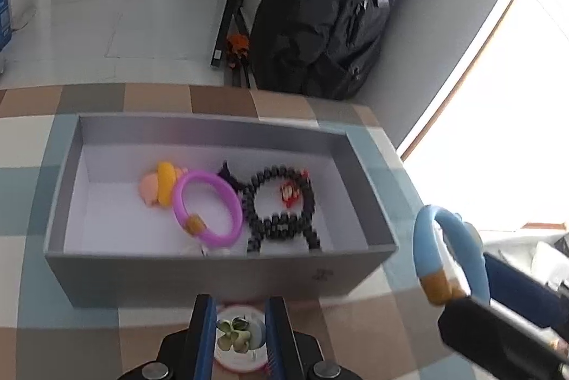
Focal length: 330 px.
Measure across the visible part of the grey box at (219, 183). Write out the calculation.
Real size ~ 11.1 cm
Opposite edges: (219, 117), (221, 301)
Apparent size = sqrt((221 - 219)**2 + (301 - 117)**2) = 184 px
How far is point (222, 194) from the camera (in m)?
0.233
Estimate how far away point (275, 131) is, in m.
0.213
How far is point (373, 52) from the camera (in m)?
0.456
